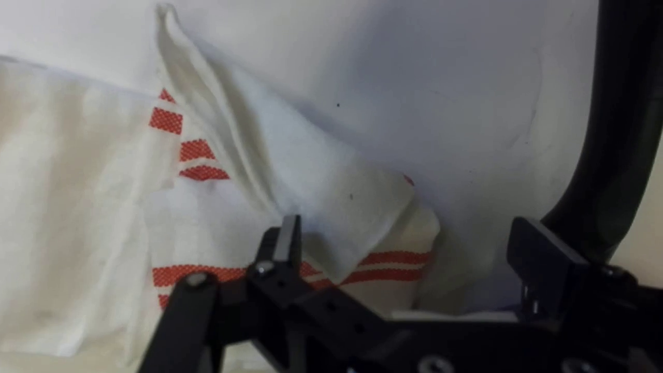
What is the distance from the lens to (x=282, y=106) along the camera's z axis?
0.180 meters

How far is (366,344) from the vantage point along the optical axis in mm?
80

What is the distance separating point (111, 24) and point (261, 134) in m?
0.091

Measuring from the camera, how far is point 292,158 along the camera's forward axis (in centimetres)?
17.8

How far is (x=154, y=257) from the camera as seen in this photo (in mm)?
184

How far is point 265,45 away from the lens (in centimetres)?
19.4

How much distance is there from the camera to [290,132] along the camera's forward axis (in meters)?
0.178

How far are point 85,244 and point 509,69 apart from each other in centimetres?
24.5

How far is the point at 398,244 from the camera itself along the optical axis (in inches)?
8.05

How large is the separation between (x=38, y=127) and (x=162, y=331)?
0.473 feet

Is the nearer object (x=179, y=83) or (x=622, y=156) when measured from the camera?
(x=622, y=156)

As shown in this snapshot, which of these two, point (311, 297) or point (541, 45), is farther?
point (541, 45)

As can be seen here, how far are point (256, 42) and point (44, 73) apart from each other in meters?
0.098

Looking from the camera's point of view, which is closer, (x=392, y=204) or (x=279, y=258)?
(x=279, y=258)

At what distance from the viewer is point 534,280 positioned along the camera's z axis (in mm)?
142

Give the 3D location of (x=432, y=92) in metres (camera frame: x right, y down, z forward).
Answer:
(0.056, -0.053, 0.211)

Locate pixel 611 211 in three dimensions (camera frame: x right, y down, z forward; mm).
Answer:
(116, 10, 157)
